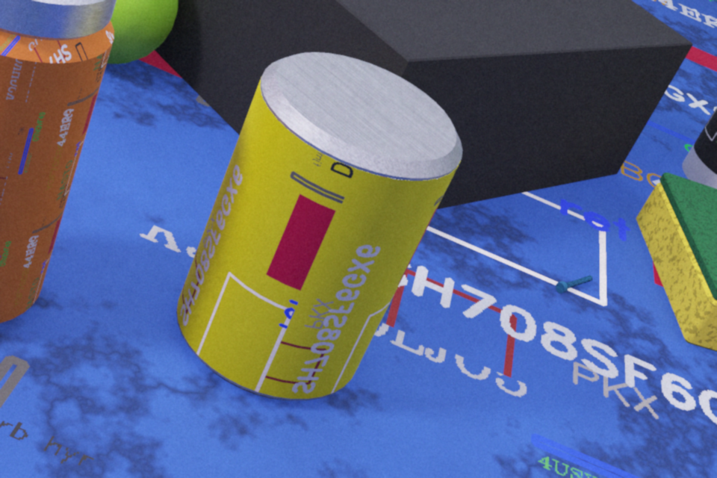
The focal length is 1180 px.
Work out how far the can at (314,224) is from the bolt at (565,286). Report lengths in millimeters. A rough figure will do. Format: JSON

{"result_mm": 216}

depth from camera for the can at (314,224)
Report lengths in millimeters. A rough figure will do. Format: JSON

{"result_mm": 386}

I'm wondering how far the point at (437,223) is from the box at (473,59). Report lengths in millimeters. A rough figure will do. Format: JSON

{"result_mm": 93}

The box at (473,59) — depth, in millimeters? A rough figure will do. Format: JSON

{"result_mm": 523}

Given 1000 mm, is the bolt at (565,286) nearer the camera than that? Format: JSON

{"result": true}

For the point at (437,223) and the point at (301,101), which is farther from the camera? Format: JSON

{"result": "point at (437,223)"}

